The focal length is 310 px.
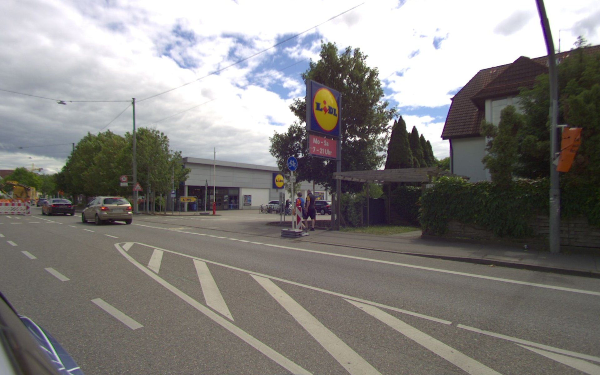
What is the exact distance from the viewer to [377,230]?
541 inches

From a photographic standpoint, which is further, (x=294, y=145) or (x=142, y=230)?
(x=294, y=145)

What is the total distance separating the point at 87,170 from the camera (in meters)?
40.5

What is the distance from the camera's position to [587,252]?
8125mm

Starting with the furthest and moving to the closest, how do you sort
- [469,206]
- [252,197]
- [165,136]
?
1. [252,197]
2. [165,136]
3. [469,206]

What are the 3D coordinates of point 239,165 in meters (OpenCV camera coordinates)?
(-8.23, -2.98, 45.61)

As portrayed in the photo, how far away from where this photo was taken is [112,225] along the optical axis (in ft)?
55.8

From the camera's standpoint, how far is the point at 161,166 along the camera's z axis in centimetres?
2757

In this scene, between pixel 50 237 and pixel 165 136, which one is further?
pixel 165 136

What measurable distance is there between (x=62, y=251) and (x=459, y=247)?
11.1 m

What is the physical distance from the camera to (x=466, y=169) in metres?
20.3

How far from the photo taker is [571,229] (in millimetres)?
8604

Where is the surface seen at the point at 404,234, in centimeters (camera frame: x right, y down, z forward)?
(427, 182, 1215)

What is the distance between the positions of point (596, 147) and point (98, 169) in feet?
130

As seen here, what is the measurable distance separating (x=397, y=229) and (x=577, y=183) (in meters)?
7.19

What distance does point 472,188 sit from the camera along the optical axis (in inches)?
400

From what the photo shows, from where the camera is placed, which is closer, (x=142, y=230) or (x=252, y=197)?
(x=142, y=230)

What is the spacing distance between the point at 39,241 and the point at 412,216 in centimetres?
1669

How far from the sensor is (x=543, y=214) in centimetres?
902

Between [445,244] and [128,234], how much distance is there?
11.6m

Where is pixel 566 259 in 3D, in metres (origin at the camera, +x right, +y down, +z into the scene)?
(6.46, 1.69, 7.43)

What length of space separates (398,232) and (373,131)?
6486 mm

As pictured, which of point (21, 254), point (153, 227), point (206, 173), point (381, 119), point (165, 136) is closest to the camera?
point (21, 254)
